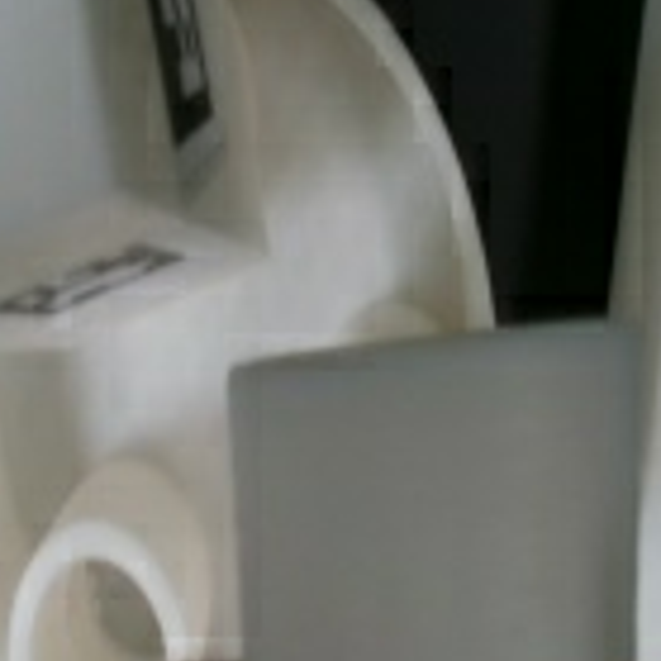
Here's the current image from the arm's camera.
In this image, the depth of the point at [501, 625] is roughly 7.3 cm.
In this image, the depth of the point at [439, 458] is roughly 7.2 cm.
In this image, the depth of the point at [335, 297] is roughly 13.0 cm.
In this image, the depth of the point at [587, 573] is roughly 7.2 cm.
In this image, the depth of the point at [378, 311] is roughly 12.8 cm.
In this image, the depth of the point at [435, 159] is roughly 11.9 cm.
